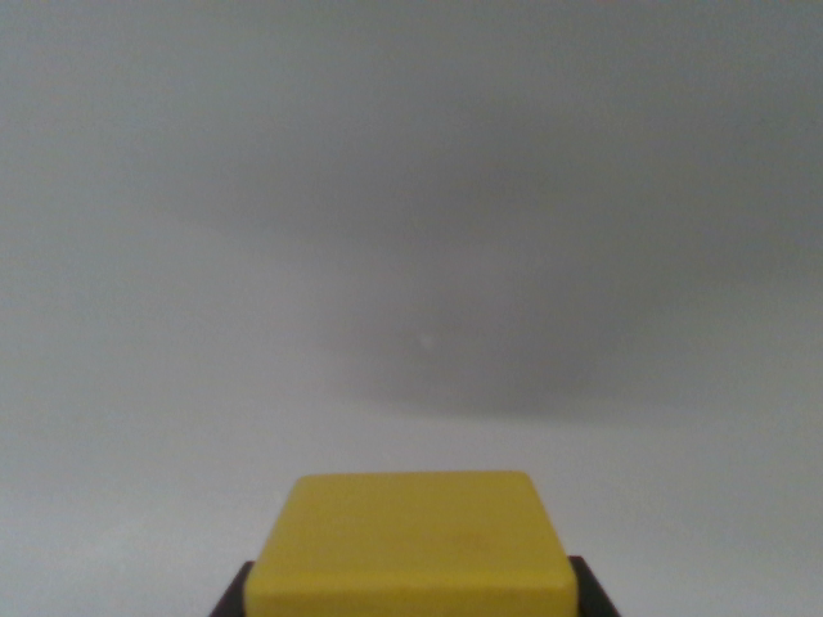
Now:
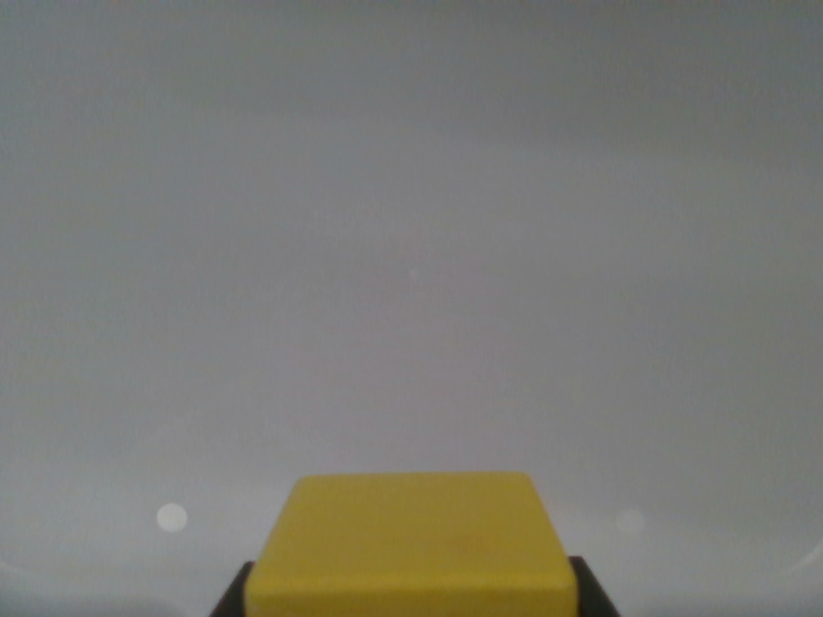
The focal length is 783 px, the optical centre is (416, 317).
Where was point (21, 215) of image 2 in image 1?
out of view
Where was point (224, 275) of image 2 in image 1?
[76, 341]
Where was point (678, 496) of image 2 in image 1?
out of view
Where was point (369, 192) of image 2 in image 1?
[346, 187]
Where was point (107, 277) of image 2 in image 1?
out of view
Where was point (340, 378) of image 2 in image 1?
hidden
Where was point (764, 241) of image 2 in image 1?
out of view
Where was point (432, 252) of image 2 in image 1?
[462, 299]
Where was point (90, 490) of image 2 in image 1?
out of view
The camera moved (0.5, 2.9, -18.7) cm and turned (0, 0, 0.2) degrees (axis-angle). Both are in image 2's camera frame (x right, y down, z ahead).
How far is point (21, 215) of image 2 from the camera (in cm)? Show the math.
In image 1: out of view, so can't triangulate
Estimated depth ≈ 40.4 cm
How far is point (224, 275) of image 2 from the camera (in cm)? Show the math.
In image 1: (76, 341)
Lens distortion: small
Corrected for the turn = (76, 341) rotated by (0, 0, -0.2) degrees = (76, 342)
Disparity in x = 76 - 224 = -148 px
Pixels from centre = 76 - 416 = -340 px
Depth = (focal length × move right - pixels from centre × move ahead) / disparity = (783 × 0.5 - (-340) × (-18.7)) / (-148) = (391.5 - 6358) / (-148) = -5966.5 / (-148) = 40.3 cm
